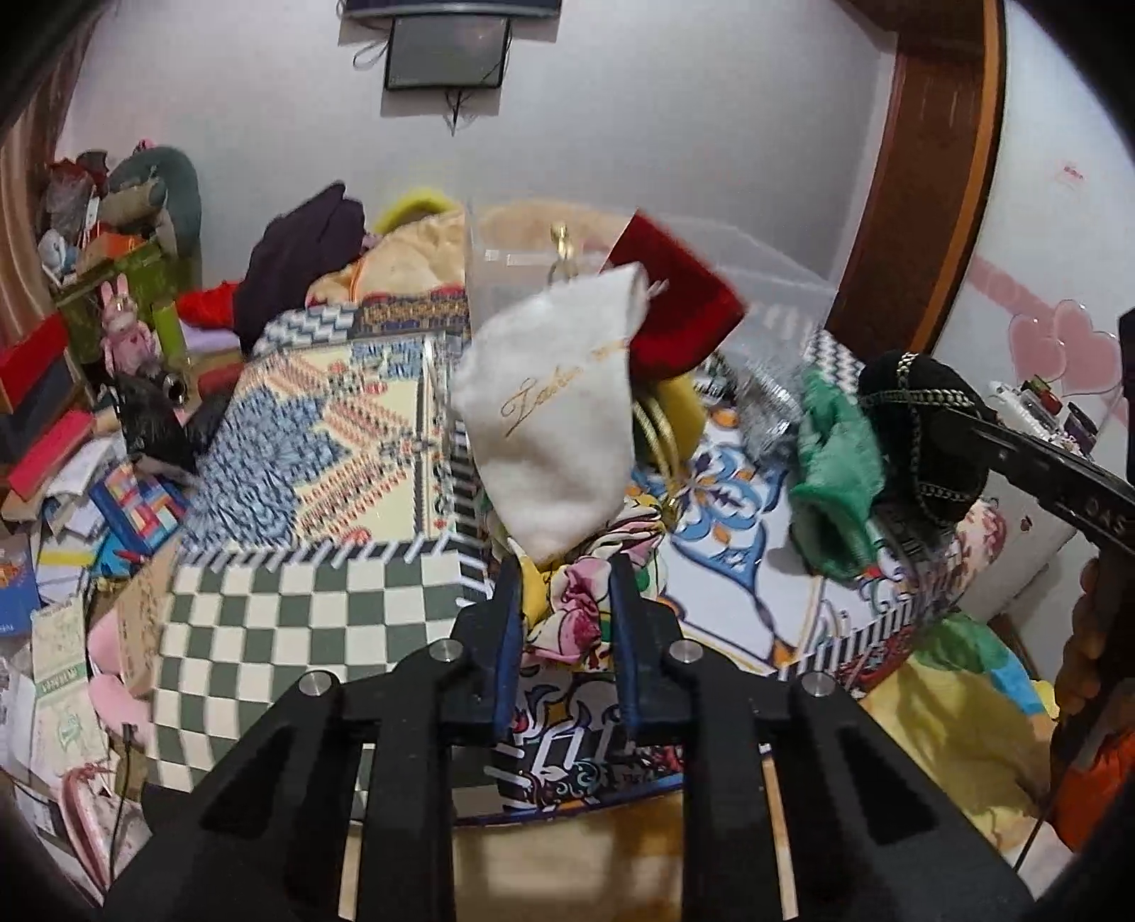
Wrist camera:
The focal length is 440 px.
In reality, the white plush cloth at <541, 382> is fifty-nine millimetres wide.
Between the white plush cloth at <541, 382> and the red pouch at <695, 308>, the one that comes first in depth is the white plush cloth.
Going straight from the red pouch at <695, 308> to the white plush cloth at <541, 382> covers seventy-nine millimetres.
